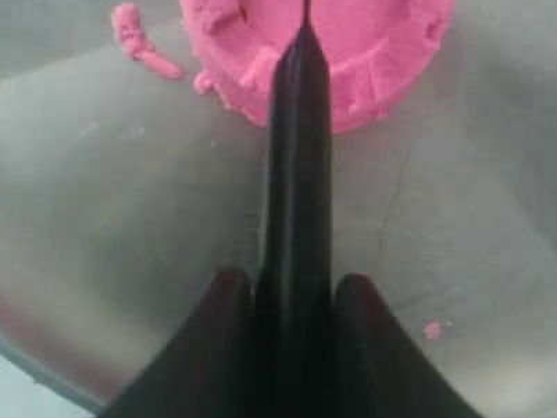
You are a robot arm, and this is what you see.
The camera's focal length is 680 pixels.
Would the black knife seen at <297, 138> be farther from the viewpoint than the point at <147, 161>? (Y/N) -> N
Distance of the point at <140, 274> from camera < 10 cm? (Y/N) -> N
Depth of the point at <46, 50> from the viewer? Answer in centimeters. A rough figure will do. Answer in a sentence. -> The depth is 18 cm.
